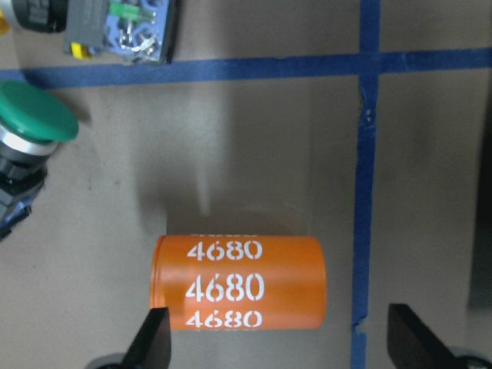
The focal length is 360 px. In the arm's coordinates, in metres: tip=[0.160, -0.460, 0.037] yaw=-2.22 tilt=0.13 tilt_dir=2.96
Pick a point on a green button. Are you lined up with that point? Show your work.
Green button: pixel (31, 113)
Where the gripper would land: (274, 309)
Gap right in the picture ≈ -0.100 m
Gap up in the picture ≈ 0.091 m
Picture right, in the arm's axes = (cos(yaw), sin(yaw)) = (cos(-2.22), sin(-2.22)) = (-0.605, -0.797)
Picture up, in the arm's axes = (-sin(yaw), cos(yaw)) = (0.797, -0.605)
Move = gap right × picture right + gap up × picture up = -0.100 × (-0.605, -0.797) + 0.091 × (0.797, -0.605) = (0.133, 0.025) m
Target = tip + move = (0.160, -0.460) + (0.133, 0.025) = (0.293, -0.435) m
Length of the move = √(0.133² + 0.025²) = 0.135 m
Lined up (within 0.02 m)? 0.135 ≥ 0.02, so no
